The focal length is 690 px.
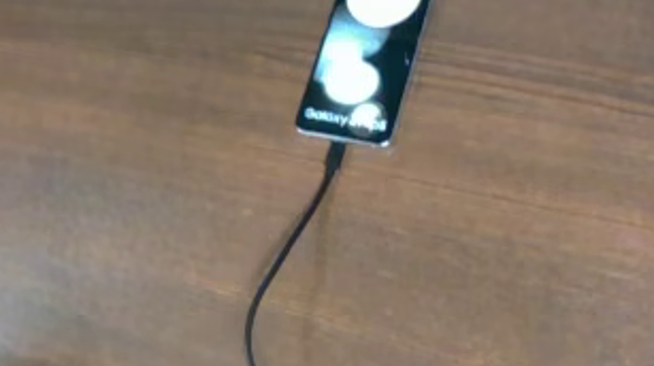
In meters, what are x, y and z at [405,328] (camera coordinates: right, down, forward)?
(0.048, 0.088, 0.426)

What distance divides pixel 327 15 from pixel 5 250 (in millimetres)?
301

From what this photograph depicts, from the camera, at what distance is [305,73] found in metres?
0.51

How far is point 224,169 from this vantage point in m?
0.49

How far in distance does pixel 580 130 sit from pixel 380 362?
0.630ft

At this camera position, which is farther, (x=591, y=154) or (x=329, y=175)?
(x=329, y=175)

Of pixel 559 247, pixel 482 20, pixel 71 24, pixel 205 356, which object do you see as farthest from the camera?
pixel 71 24

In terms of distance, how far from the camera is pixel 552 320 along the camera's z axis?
0.41 metres

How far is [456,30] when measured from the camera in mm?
486

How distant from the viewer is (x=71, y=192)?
52.2cm

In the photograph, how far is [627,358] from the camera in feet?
1.28

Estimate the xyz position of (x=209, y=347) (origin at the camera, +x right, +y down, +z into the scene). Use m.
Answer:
(-0.076, 0.107, 0.452)

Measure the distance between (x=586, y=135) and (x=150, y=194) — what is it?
11.91 inches

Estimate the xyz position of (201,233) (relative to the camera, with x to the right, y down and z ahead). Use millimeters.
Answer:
(-88, 34, 483)

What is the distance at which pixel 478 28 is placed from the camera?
1.585 feet

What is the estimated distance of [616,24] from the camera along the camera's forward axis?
458 mm

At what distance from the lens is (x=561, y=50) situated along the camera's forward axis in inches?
18.19

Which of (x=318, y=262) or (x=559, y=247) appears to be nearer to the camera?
(x=559, y=247)

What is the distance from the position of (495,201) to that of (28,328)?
1.097 feet

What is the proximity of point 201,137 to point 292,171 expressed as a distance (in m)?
0.08

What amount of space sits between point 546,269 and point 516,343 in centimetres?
4.8

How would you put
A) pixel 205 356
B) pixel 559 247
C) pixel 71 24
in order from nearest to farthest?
pixel 559 247 → pixel 205 356 → pixel 71 24

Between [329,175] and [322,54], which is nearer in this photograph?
[329,175]
